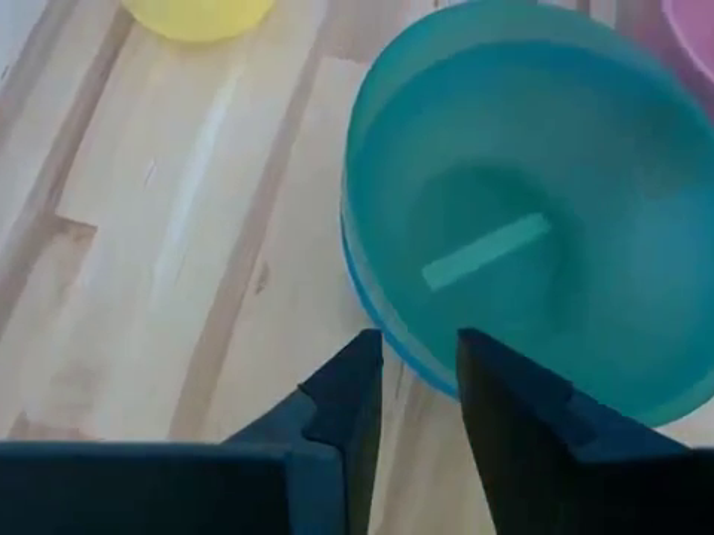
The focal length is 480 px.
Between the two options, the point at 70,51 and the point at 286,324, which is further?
the point at 70,51

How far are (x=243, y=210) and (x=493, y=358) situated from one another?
20.6 cm

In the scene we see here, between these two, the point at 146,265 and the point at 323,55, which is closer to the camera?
the point at 146,265

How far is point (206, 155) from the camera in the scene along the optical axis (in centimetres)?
27.6

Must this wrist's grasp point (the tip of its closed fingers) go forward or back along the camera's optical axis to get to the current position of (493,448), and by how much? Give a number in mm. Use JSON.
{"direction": "back", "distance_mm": 40}

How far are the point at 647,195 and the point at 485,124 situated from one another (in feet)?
0.27

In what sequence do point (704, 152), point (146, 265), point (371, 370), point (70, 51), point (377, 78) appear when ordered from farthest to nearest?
point (70, 51) > point (146, 265) > point (704, 152) > point (377, 78) > point (371, 370)

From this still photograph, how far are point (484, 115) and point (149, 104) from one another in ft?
0.63

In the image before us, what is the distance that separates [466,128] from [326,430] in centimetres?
19.8

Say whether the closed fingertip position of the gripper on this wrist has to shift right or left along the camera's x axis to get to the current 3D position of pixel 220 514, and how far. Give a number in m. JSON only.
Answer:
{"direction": "left", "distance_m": 0.022}

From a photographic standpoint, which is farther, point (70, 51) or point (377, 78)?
point (70, 51)

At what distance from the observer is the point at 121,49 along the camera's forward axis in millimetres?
295

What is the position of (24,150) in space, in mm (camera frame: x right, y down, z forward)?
(-188, -66, 273)

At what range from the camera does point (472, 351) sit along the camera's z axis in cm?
8.9

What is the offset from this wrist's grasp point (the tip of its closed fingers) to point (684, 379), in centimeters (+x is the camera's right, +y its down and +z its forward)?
(11.3, 2.3, 7.1)

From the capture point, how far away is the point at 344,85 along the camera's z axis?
0.29 m

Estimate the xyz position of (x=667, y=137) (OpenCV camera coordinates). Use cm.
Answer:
(14.2, -6.0, 21.7)

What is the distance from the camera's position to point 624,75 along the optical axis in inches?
8.51

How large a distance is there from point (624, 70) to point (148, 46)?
0.27m

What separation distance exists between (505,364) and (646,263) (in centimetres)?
17.5

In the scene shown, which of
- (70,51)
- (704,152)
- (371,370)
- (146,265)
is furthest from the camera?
(70,51)

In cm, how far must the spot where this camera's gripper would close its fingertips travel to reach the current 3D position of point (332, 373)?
3.3

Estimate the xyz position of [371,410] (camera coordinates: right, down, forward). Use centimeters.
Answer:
(0.2, 2.2, 7.5)

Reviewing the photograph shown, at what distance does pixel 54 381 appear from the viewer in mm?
237

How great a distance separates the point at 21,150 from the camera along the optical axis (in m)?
0.27

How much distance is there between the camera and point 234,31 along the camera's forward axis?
0.29 metres

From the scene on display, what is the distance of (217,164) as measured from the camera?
275mm
